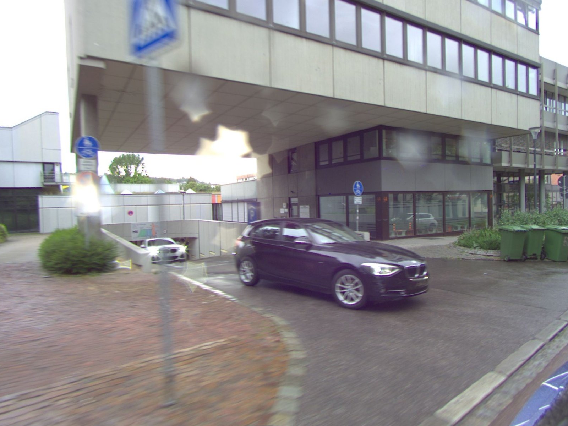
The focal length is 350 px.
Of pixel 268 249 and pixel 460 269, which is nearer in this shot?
pixel 268 249

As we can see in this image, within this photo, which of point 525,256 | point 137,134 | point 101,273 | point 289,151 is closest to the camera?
point 101,273

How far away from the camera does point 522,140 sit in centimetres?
2875

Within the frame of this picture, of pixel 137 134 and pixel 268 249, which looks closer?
pixel 268 249

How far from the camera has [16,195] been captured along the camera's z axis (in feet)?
117

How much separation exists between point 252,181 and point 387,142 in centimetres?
1215

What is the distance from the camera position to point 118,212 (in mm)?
37719

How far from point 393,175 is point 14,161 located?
3769cm

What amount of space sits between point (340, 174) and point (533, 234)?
31.4 feet

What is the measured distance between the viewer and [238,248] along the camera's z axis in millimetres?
7871

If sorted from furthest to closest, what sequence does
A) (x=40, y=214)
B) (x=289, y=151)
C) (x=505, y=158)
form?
(x=40, y=214)
(x=505, y=158)
(x=289, y=151)

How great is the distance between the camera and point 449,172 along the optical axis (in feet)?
64.7

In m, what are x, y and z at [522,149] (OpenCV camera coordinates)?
(18.92, -4.88, 28.75)

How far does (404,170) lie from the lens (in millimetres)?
17716

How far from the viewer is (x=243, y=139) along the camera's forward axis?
19573 mm

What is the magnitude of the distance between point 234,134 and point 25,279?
11.9 meters

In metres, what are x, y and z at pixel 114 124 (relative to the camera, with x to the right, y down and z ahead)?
(-7.34, -3.69, 14.97)

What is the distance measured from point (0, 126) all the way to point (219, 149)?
2701 cm

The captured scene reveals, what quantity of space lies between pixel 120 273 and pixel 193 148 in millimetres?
14100

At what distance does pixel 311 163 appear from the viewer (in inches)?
842

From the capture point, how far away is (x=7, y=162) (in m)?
34.9

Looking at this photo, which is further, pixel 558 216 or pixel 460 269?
pixel 558 216

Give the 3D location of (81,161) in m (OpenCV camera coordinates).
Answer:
(-5.26, -1.28, 8.93)
